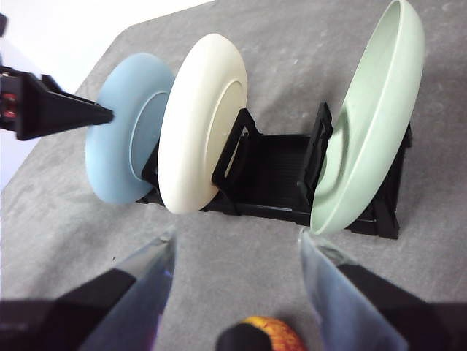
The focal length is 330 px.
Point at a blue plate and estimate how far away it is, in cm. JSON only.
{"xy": [135, 91], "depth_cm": 38.5}
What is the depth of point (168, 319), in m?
0.374
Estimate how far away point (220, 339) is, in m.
0.091
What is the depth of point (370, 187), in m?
0.211
